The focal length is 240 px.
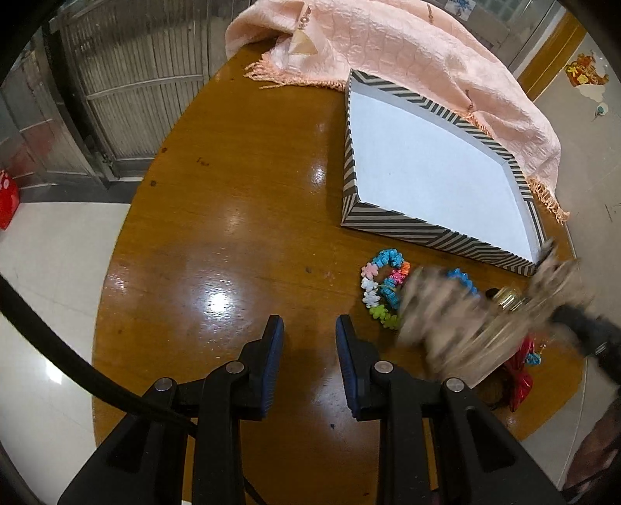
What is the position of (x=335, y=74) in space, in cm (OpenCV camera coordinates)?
(3.6, -28.0, 27.8)

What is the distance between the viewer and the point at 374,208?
153 millimetres

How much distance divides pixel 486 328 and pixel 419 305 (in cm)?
4.6

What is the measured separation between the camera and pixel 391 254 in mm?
185

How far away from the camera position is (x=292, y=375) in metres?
0.14

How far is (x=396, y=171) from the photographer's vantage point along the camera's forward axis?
221mm

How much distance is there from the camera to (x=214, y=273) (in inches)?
6.17

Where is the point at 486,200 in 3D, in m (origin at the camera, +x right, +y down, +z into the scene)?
(0.240, -0.082, 0.253)

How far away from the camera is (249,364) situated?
0.08 metres

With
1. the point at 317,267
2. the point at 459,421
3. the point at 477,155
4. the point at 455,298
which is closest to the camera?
the point at 459,421

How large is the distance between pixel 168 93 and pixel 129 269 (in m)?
0.85

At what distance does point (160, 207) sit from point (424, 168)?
26.8 centimetres

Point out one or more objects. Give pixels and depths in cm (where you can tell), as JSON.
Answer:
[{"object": "pink fringed cloth", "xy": [388, 47]}, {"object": "round wooden table", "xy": [233, 194], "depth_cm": 17.9}, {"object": "white floor", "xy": [52, 259]}, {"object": "multicolour flower bracelet", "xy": [382, 286]}]

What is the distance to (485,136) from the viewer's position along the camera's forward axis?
270 millimetres

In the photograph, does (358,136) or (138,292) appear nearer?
(138,292)

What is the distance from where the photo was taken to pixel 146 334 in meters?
0.13

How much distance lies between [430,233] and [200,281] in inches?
6.95

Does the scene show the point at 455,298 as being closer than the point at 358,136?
Yes
